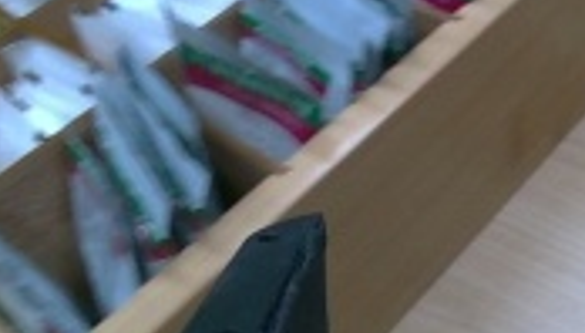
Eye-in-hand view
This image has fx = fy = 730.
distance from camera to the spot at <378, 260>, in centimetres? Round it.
about 21 cm
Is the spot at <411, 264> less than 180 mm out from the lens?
no
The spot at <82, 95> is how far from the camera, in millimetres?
about 249 mm
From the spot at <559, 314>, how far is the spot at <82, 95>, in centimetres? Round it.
about 16 cm
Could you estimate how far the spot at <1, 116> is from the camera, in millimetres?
about 268 mm
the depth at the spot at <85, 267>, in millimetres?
about 241 mm
